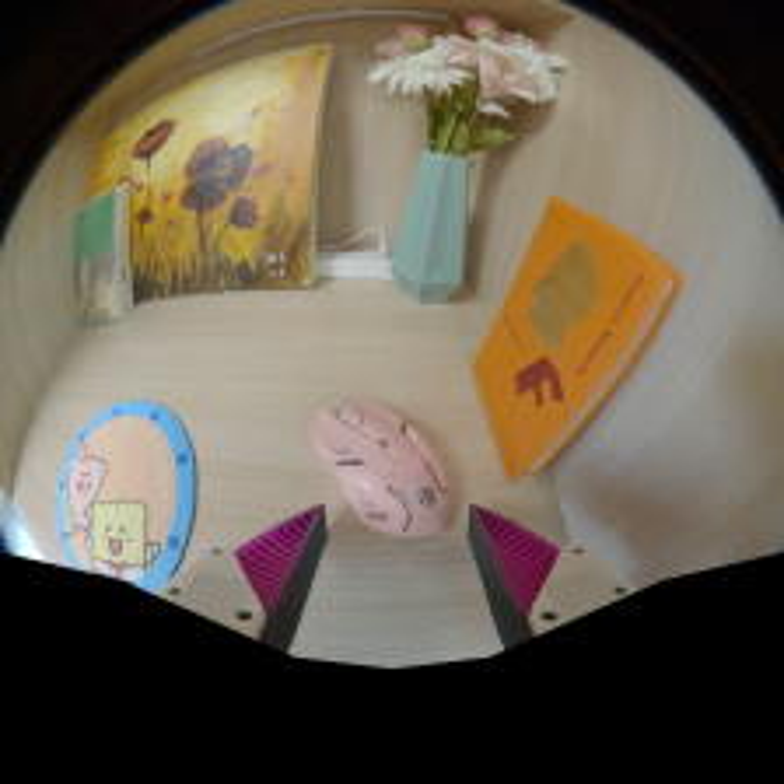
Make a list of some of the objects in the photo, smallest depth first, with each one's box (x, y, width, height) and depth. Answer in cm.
1. orange book: [472, 196, 210, 284], 14.9 cm
2. pink computer mouse: [312, 399, 140, 140], 18.5 cm
3. teal vase: [392, 150, 77, 154], 33.1 cm
4. white power strip: [315, 252, 81, 28], 41.3 cm

